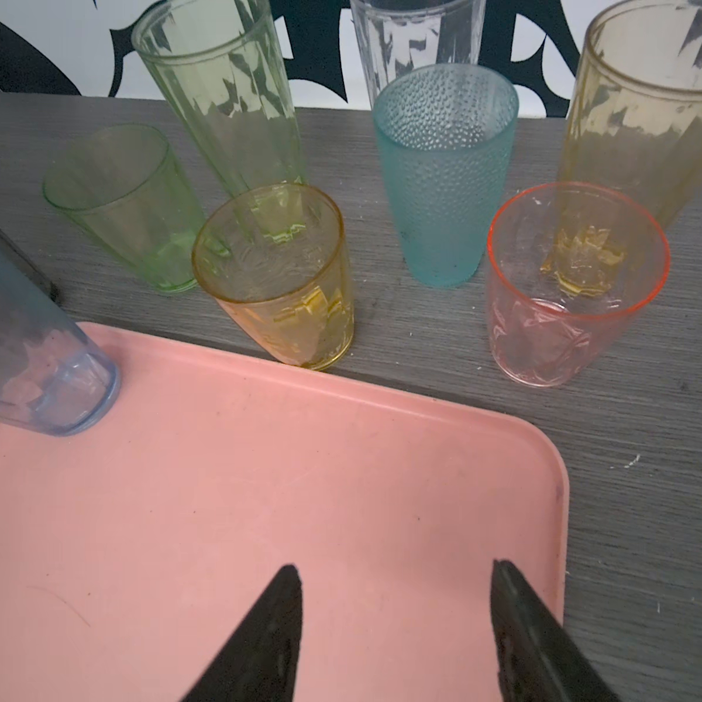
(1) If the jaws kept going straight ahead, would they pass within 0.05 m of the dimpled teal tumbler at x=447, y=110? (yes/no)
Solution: no
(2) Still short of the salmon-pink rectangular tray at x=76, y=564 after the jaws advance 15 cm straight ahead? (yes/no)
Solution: no
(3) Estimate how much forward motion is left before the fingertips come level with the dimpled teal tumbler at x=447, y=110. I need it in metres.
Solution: 0.216 m
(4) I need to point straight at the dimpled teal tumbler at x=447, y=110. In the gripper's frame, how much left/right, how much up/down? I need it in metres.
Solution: 0.033 m right; 0.105 m up
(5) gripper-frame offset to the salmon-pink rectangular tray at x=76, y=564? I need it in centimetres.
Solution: 18.5 cm left; 11.7 cm down; 9.2 cm forward
